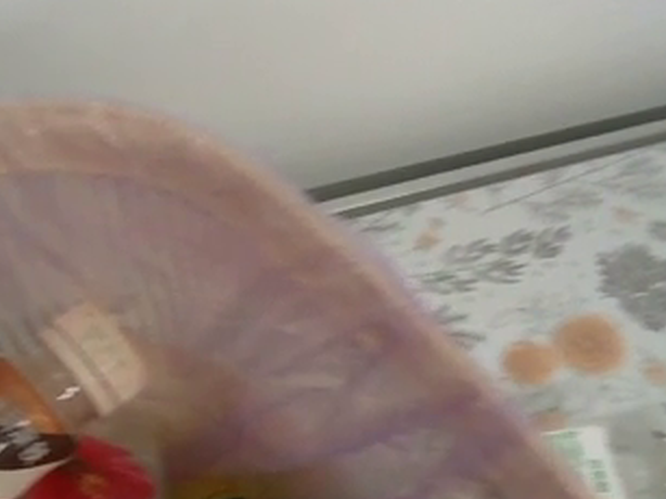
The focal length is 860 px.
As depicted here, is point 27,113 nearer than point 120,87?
Yes

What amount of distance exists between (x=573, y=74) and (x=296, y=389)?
17.02 inches

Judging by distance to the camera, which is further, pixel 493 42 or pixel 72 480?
pixel 493 42

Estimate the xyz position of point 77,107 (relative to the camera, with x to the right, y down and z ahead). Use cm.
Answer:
(-6.0, -3.4, 20.3)

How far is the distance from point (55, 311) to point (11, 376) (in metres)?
0.03

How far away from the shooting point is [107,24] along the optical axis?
44.6cm

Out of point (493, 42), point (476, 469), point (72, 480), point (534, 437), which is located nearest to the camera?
point (534, 437)

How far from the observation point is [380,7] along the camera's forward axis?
49.3 cm

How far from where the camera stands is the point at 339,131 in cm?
56.8

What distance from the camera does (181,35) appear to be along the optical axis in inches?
18.39

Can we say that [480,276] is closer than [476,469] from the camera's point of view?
No

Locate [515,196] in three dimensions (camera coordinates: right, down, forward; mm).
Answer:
(121, -35, 565)

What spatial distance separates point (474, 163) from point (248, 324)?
1.357 feet

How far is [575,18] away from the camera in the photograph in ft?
1.80

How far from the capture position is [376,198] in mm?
573

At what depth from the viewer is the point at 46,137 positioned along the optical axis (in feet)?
0.68

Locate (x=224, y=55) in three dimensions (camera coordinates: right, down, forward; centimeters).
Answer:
(-6.1, -11.0, 48.6)

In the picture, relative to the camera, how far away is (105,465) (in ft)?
0.87

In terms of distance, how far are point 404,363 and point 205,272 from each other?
71 millimetres

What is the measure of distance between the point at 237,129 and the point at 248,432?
0.962 ft

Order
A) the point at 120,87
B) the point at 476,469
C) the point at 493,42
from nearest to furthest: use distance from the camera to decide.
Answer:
the point at 476,469, the point at 120,87, the point at 493,42

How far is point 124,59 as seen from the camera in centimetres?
46.8

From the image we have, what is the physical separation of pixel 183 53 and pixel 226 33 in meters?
0.03
